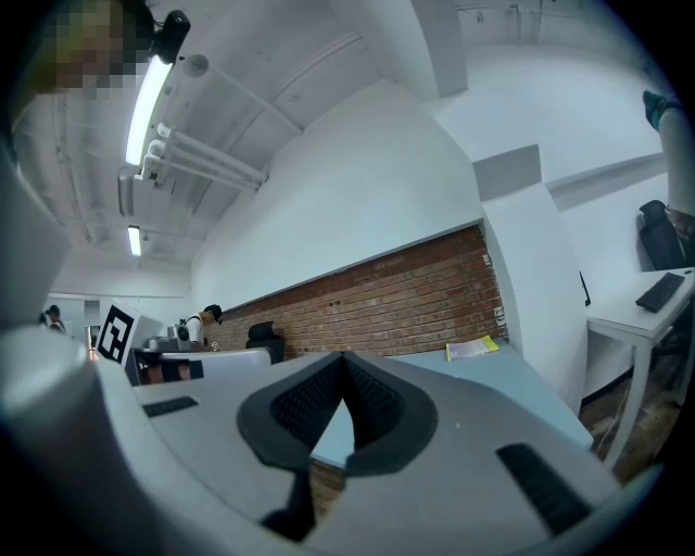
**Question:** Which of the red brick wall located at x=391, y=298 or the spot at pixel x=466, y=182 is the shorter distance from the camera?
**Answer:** spot at pixel x=466, y=182

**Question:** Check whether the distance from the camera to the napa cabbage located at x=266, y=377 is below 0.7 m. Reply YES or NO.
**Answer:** can't see any napa cabbage

